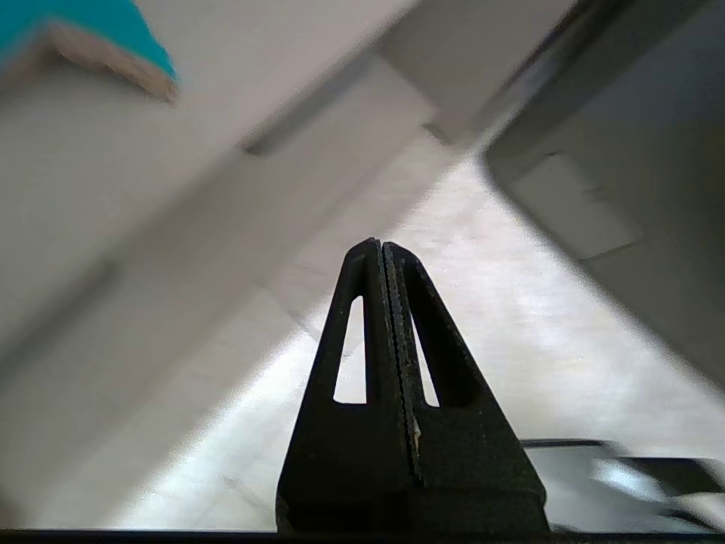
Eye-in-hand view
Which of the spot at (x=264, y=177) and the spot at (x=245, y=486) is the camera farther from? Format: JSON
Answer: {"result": "spot at (x=264, y=177)"}
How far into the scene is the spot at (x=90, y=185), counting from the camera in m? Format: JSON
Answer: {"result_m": 0.230}
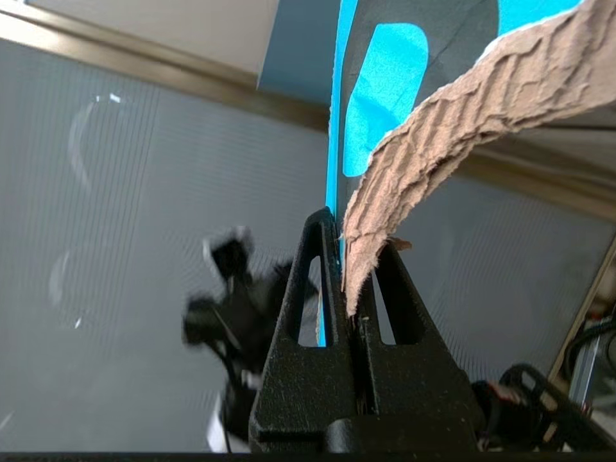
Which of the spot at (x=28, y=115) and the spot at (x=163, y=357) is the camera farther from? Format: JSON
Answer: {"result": "spot at (x=163, y=357)"}
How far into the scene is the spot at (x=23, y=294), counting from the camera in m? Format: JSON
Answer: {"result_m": 0.779}
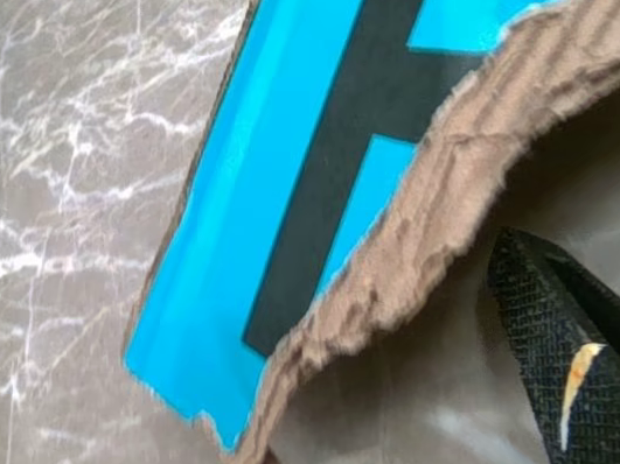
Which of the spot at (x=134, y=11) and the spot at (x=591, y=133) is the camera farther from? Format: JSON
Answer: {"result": "spot at (x=134, y=11)"}
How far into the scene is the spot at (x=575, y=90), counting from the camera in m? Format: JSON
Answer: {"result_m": 0.113}
